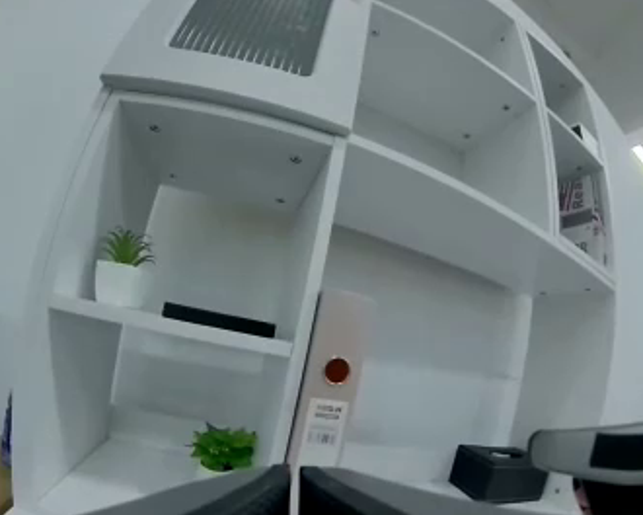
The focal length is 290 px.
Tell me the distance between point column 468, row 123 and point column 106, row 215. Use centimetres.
I'd say 75.0 centimetres.
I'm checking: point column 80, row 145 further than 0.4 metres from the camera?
No.
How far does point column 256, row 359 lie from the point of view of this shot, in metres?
Maybe 0.557 metres.
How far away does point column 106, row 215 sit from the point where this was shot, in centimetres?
It's 32.2 centimetres away.
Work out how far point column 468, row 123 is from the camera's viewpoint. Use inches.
It's about 26.2 inches away.
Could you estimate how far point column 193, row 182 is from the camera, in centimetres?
Estimated at 47.7 centimetres.
